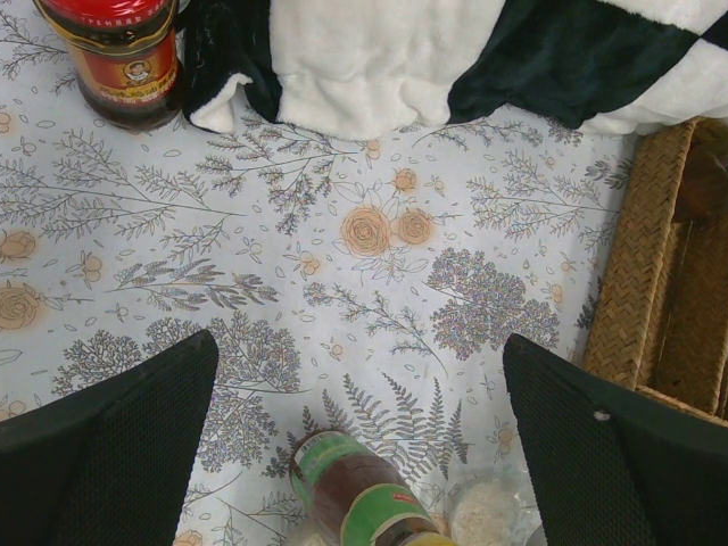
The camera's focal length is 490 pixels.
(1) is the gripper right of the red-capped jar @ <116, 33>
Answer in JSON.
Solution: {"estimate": true}
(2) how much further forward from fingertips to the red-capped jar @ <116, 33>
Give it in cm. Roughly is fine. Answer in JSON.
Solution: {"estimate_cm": 15}
